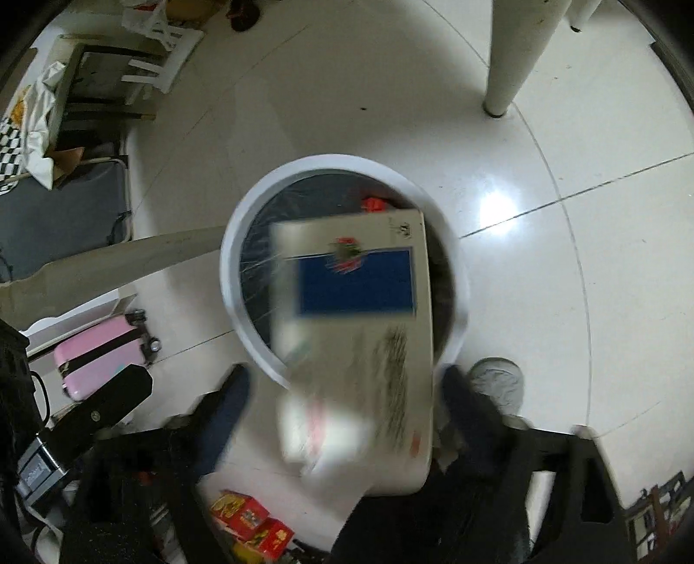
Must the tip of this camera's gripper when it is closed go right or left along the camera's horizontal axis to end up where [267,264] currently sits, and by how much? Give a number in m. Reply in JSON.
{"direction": "left", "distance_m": 0.090}

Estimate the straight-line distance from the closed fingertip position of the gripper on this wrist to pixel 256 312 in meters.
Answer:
0.20

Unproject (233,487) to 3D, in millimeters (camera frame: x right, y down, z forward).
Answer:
(-652, 1127, 1144)

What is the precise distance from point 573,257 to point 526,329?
15.5 centimetres

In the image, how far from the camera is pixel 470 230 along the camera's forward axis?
0.38 metres

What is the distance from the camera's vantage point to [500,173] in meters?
0.34

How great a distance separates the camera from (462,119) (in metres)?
0.33

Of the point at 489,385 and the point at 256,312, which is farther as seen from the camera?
the point at 489,385

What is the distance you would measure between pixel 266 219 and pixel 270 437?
764 millimetres

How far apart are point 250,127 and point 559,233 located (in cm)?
63.1

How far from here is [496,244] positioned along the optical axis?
372mm

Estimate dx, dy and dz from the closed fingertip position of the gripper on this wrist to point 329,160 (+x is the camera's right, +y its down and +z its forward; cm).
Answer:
(-1.3, -13.6, 5.3)

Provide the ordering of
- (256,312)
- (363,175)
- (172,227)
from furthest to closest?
1. (172,227)
2. (256,312)
3. (363,175)

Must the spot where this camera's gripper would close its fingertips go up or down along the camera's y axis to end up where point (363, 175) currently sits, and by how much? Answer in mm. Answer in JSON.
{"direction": "up", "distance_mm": 119}

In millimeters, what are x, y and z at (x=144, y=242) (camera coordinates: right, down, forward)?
(-331, -84, 342)

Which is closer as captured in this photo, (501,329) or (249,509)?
(501,329)

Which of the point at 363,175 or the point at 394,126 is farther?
the point at 394,126

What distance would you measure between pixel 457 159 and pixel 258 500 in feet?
5.37

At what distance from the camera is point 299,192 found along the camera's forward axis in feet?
0.75

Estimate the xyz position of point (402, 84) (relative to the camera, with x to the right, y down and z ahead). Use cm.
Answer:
(9.7, -35.5, 34.3)

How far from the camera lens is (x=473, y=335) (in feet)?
1.40

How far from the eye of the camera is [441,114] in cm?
33.9

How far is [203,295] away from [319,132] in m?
0.52

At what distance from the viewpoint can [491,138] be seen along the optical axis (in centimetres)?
32.2

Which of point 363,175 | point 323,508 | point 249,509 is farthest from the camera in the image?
point 249,509

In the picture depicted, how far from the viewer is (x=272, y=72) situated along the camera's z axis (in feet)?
1.36

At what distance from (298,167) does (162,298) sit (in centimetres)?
86.5
